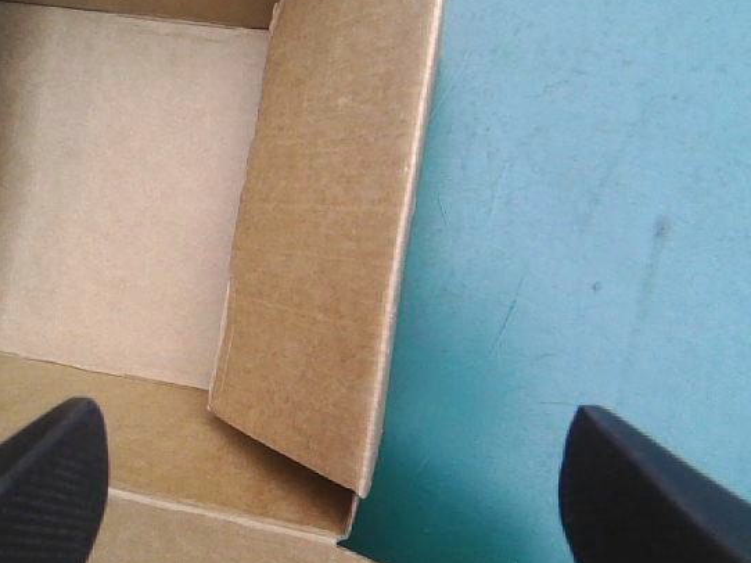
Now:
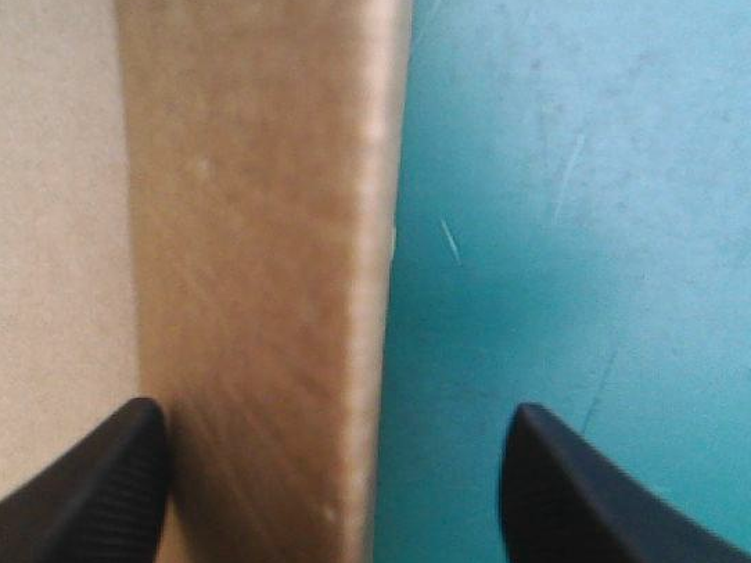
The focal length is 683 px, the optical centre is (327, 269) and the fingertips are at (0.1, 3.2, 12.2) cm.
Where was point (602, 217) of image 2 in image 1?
[517, 203]
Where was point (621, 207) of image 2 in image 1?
[526, 199]
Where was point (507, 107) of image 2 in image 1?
[475, 147]
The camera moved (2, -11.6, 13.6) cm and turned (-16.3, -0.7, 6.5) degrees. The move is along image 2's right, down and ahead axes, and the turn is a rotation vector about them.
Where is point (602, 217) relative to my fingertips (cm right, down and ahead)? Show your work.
Same point in image 1: (517, 203)
Lens distortion: small
Without the rotation = (517, 203) rotated by (16.3, 0.7, -6.5) degrees = (520, -29)
Shift in y = -29 - 217 = -246 px
Pixels from centre = -29 - 269 = -298 px
Depth = (focal length * move down - pixels from centre * move ahead) / shift = (683 * (-11.6) - (-298) * 13.6) / (-246) = (-7922.8 - (-4052.8)) / (-246) = -3870 / (-246) = 15.7 cm
Right of the camera = (x - centre x) * depth / focal length = (602 - 327) * 15.7 / 683 = 6.3 cm
Down from the camera = (y - centre y) * depth / focal length = (217 - 269) * 15.7 / 683 = -1.2 cm
Offset = (right, down, depth) - fingertips = (6.3, -1.2, 15.7) - (0.1, 3.2, 12.2) = (6.2, -4.4, 3.5) cm
Between the fingers? no
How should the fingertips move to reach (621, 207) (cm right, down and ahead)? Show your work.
Same point in image 1: (526, 199)
Lens distortion: small
Without the rotation = (526, 199) rotated by (16.3, 0.7, -6.5) degrees = (530, -35)
Shift in y = -35 - 207 = -242 px
Pixels from centre = -35 - 269 = -304 px
Depth = (focal length * move down - pixels from centre * move ahead) / shift = (683 * (-11.6) - (-304) * 13.6) / (-242) = (-7922.8 - (-4134.4)) / (-242) = -3788.4 / (-242) = 15.7 cm
Right of the camera = (x - centre x) * depth / focal length = (621 - 327) * 15.7 / 683 = 6.8 cm
Down from the camera = (y - centre y) * depth / focal length = (207 - 269) * 15.7 / 683 = -1.4 cm
Offset = (right, down, depth) - fingertips = (6.8, -1.4, 15.7) - (0.1, 3.2, 12.2) = (6.7, -4.6, 3.5) cm
Between the fingers? no
